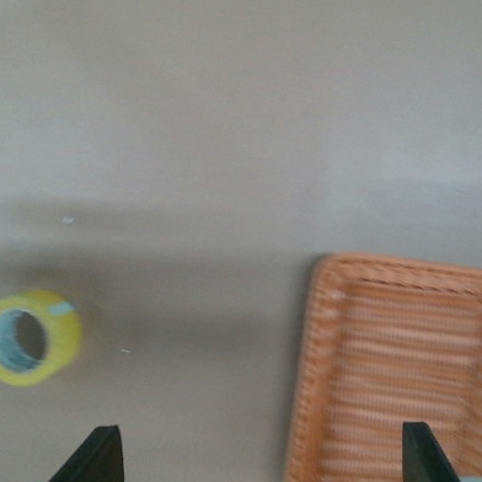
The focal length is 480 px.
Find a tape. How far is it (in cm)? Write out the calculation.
Pixel: (19, 364)
Endpoints: (15, 295), (42, 380)
Size in the image = √((42 − 15)² + (380 − 295)²) = 89 px
Actual size ≈ 10.8 cm
Depth = focal length × actual size ÷ size in the image = 480 × 10.8 ÷ 89 = 58.2 cm
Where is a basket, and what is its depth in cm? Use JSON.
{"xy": [410, 339], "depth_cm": 57.8}
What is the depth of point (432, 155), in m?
0.558
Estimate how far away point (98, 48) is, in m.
0.567
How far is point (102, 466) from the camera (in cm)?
13.3
